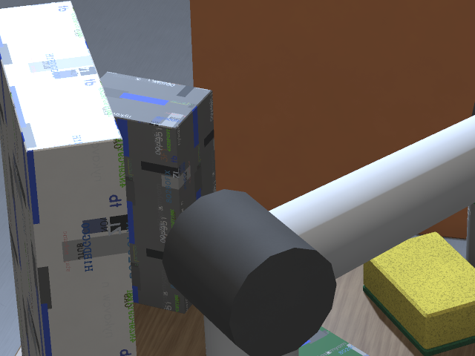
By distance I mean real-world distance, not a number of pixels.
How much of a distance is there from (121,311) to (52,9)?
0.230 meters

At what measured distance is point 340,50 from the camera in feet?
9.067

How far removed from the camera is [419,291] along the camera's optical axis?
57.38 inches

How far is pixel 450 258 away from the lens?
149.6 centimetres

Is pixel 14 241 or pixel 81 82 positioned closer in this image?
pixel 81 82

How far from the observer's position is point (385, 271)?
1483 millimetres

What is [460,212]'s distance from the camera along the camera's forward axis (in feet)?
9.355

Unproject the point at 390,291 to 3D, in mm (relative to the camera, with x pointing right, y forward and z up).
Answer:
(119, 1477, -88)

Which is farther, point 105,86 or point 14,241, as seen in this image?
point 105,86

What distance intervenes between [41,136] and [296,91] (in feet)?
5.520

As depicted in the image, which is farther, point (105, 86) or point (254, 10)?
point (254, 10)

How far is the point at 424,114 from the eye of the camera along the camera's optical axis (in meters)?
2.784

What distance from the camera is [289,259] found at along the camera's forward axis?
957 millimetres

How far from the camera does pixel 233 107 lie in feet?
9.365

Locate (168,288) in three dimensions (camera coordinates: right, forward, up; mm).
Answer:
(-55, 1501, -87)

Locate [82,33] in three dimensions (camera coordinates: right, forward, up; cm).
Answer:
(-10.4, 127.1, 9.6)

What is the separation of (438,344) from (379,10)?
1.324 meters

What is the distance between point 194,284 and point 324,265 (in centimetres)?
6.8

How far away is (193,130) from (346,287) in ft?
0.627

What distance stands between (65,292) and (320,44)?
161.7 cm

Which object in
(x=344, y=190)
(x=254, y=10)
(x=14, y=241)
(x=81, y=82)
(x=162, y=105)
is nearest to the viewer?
(x=344, y=190)

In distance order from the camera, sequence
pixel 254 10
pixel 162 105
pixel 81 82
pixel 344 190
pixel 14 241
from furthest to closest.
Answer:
1. pixel 254 10
2. pixel 162 105
3. pixel 14 241
4. pixel 81 82
5. pixel 344 190

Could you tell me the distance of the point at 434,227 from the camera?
2875 millimetres
